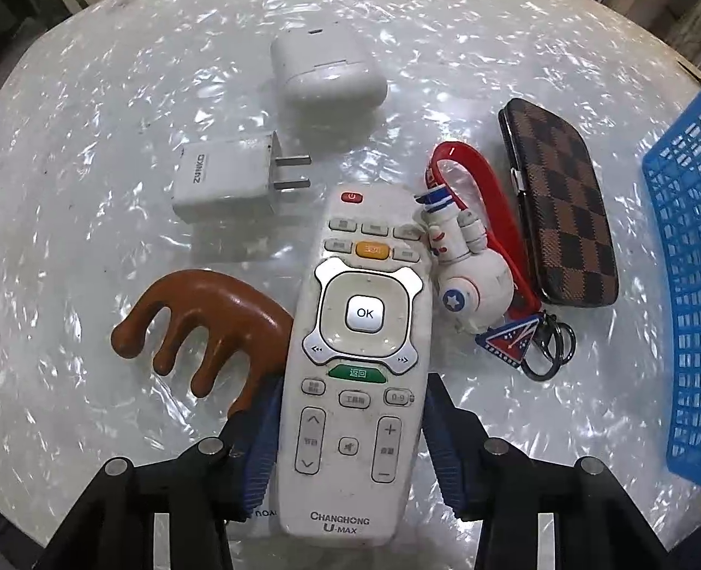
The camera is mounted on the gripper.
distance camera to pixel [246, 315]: 0.112 meters
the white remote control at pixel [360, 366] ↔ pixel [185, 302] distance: 0.071 meters
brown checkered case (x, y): [556, 202]
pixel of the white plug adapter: [226, 180]
